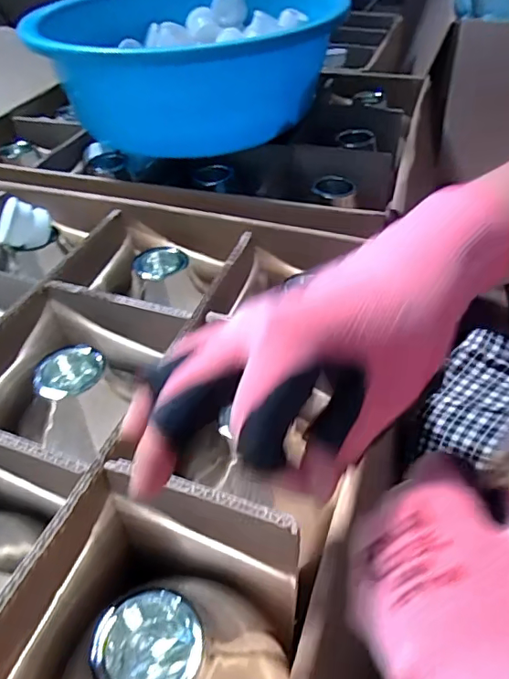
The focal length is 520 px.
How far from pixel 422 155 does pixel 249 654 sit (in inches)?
29.88

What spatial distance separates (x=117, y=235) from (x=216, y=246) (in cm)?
11.8

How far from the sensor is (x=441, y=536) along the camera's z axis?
6.72 inches

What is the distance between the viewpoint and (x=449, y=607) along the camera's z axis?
16.0cm

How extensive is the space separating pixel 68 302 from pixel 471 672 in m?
0.39

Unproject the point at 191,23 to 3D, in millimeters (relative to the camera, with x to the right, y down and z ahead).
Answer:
(-88, -441, 726)

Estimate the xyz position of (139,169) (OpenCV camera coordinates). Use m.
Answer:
(-0.148, -0.219, 0.667)

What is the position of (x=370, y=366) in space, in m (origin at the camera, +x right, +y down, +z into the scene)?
(0.039, 0.009, 0.176)

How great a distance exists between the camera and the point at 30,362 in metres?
0.43

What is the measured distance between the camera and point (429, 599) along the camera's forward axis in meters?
0.16

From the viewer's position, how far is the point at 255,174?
63.9 centimetres

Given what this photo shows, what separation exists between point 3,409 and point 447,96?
29.45 inches

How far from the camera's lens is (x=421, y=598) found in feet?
0.54

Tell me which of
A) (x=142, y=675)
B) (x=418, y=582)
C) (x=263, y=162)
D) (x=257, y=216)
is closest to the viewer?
(x=418, y=582)

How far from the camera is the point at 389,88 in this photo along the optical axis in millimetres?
832

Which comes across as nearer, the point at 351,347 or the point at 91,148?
the point at 351,347

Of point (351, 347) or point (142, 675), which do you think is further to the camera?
point (142, 675)

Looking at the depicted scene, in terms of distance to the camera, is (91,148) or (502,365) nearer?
(502,365)

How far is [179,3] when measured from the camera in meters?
0.72

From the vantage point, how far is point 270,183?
64.5 cm

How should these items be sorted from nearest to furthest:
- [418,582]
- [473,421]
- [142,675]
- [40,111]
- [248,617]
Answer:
[418,582] < [142,675] < [248,617] < [473,421] < [40,111]

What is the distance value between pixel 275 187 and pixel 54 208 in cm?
26.3

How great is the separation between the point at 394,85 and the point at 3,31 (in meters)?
0.67
